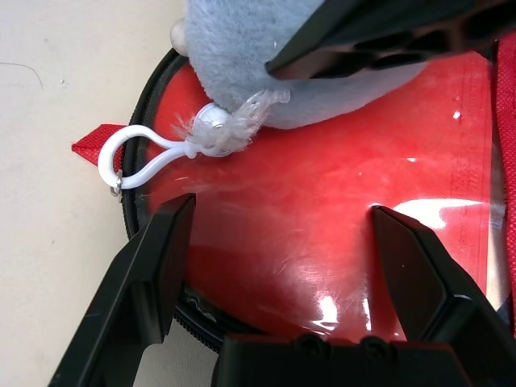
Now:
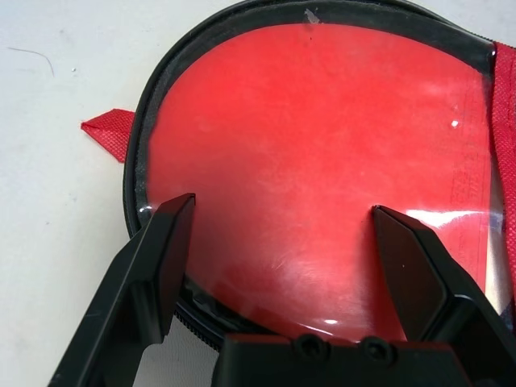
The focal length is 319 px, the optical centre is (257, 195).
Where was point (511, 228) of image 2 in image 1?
[512, 225]
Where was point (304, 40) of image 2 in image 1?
hidden
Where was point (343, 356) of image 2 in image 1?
on the gripper
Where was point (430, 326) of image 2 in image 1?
on the gripper
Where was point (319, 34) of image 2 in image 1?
hidden
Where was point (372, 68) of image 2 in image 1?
hidden
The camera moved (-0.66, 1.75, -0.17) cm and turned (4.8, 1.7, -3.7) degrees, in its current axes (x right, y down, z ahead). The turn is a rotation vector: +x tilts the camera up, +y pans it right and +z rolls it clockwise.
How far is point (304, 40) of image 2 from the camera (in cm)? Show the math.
Match in image 1: hidden, so can't triangulate
Depth ≈ 16.4 cm
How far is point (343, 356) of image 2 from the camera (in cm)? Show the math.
Match in image 1: it moves with the camera, so can't triangulate
Depth ≈ 5.9 cm
